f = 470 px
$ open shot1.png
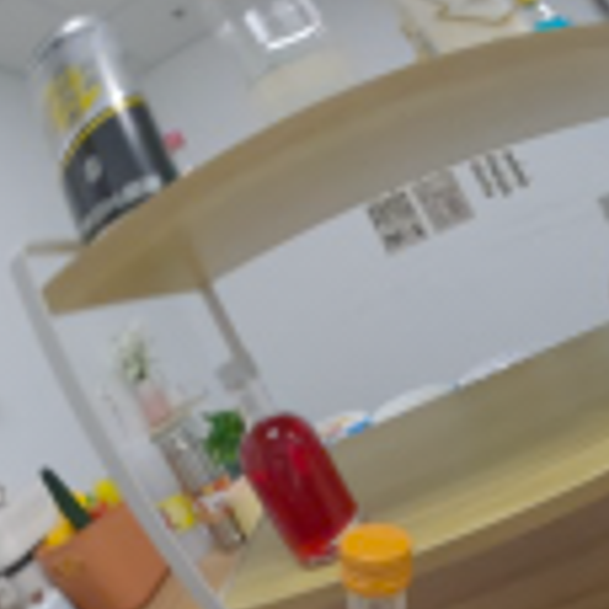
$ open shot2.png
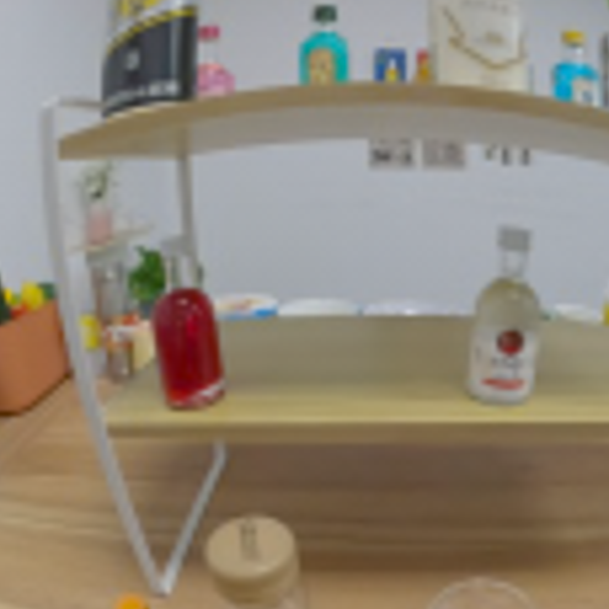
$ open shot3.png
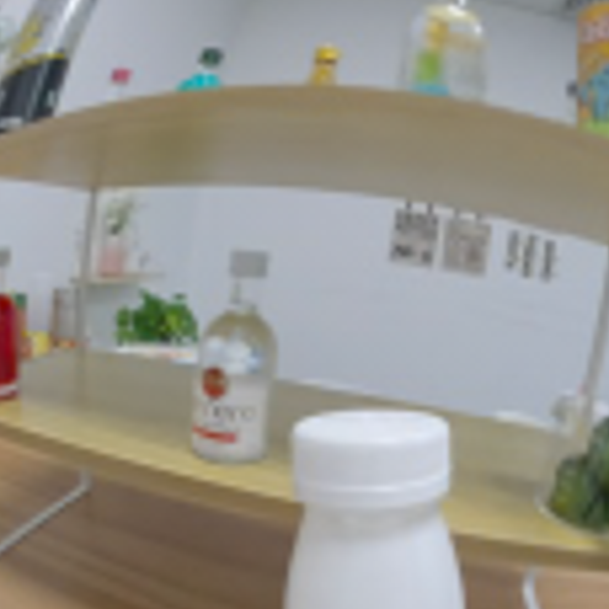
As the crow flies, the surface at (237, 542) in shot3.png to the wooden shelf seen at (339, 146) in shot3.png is 35.2 centimeters.
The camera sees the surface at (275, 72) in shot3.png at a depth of 211.6 centimeters.
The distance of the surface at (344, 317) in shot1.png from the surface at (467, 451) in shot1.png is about 181.3 centimeters.
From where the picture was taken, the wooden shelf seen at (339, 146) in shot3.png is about 23.0 centimeters away.
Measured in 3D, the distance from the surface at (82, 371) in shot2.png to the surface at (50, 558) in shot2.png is 24.1 centimeters.
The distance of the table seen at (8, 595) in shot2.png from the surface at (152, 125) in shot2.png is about 39.2 centimeters.
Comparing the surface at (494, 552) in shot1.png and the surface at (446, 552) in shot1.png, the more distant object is the surface at (494, 552) in shot1.png.
